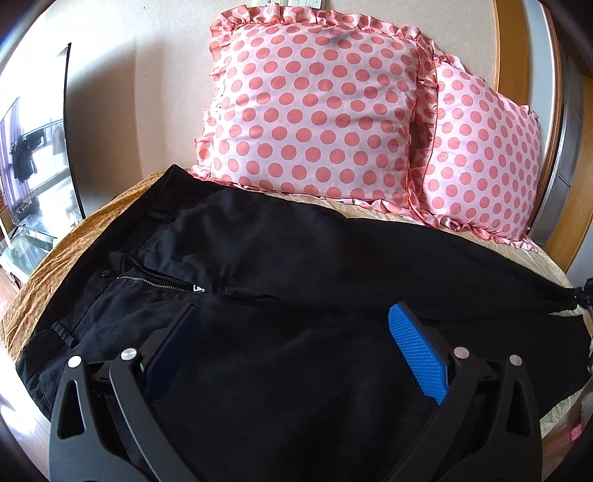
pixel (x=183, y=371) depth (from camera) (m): 0.146
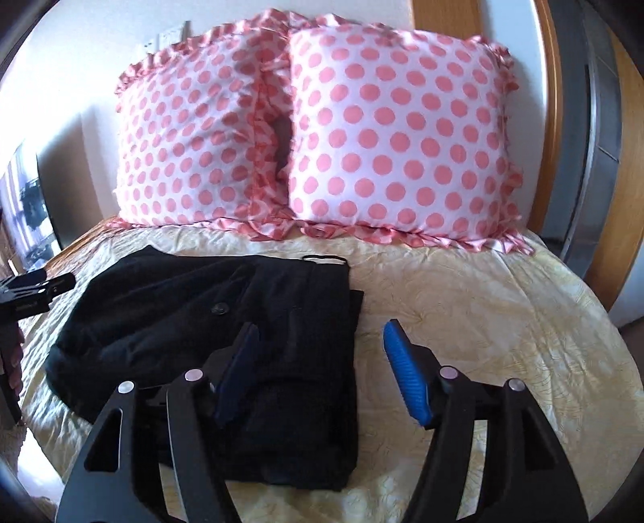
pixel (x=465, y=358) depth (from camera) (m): 0.188
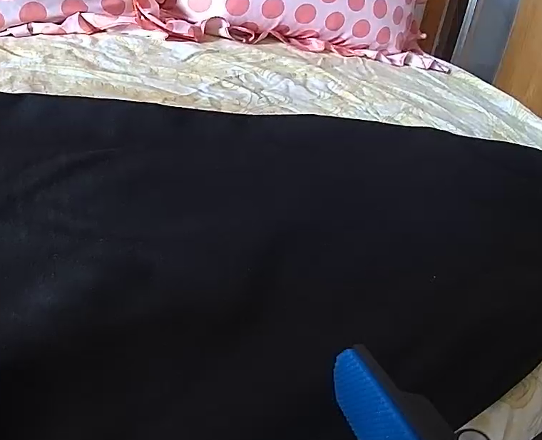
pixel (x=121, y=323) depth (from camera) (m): 0.135
